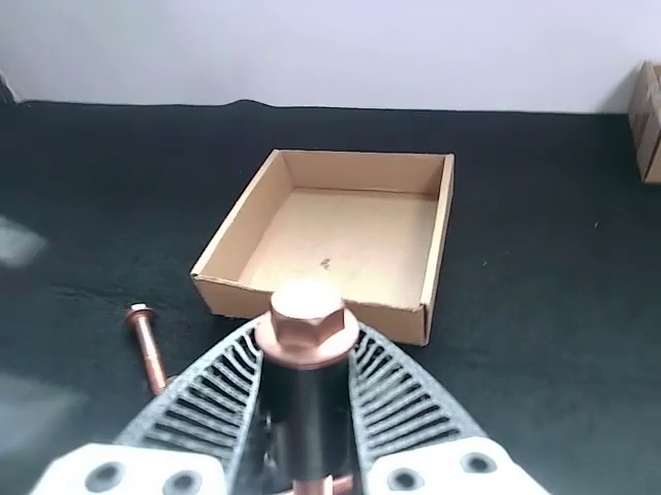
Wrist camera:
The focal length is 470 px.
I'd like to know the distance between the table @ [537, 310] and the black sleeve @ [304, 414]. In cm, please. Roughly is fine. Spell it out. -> Twenty-four centimetres.
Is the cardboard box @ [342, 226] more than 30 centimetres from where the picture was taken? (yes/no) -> Yes.
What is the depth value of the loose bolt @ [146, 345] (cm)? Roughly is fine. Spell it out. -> Thirty-two centimetres.
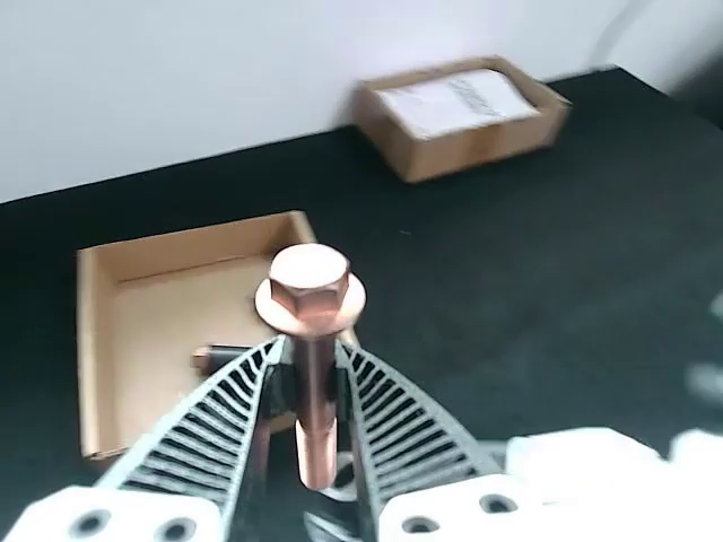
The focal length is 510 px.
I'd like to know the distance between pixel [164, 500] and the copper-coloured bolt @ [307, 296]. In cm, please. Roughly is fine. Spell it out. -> Four centimetres.
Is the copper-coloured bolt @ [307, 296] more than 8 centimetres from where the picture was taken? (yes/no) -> Yes.
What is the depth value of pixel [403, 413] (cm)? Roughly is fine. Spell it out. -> Ten centimetres.
